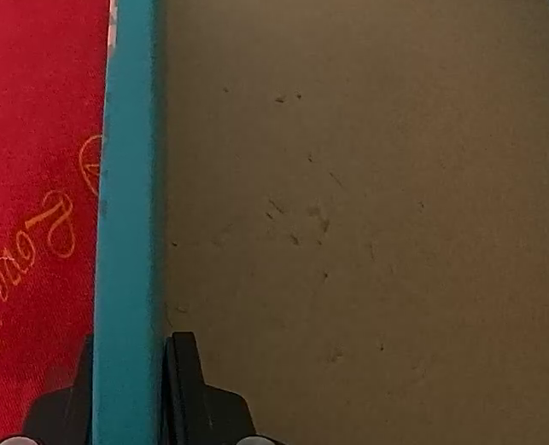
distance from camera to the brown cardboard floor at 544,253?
Around 171 mm.
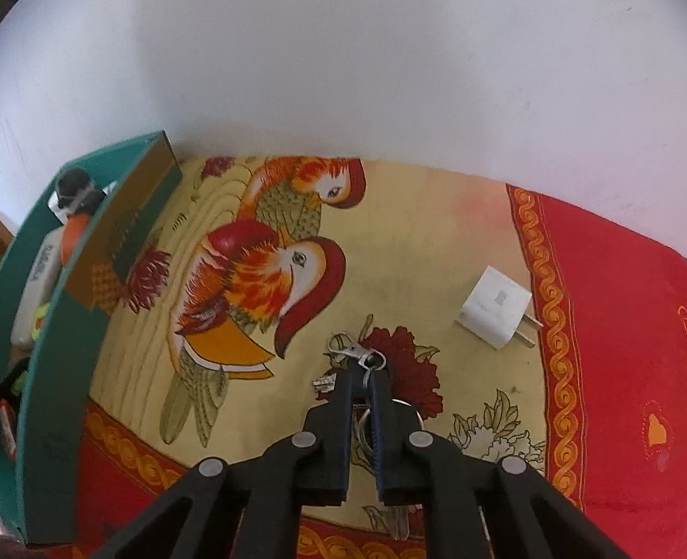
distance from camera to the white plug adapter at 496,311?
Around 127 mm.
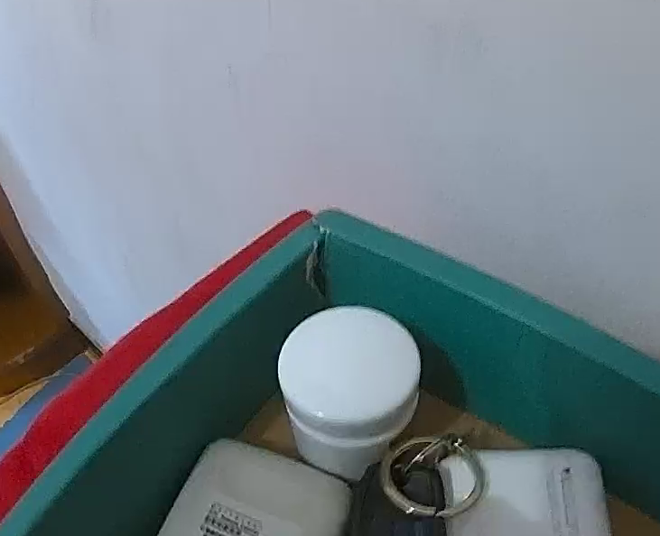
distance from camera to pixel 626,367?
Around 139 mm.
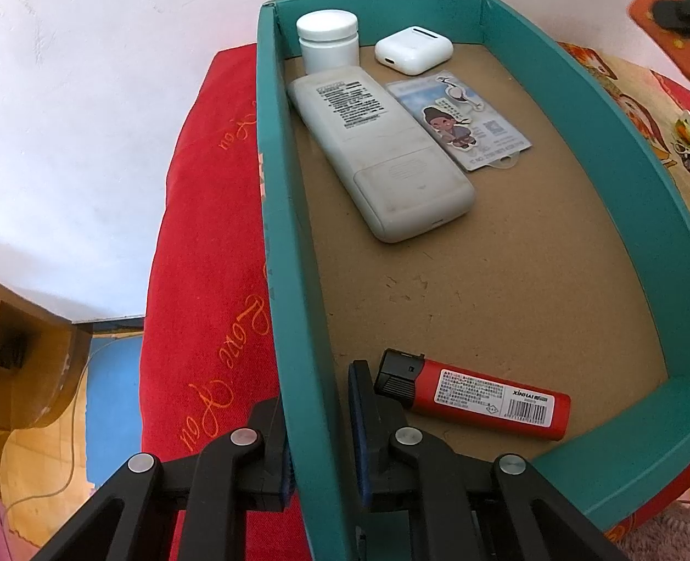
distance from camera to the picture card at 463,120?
Around 175 mm.
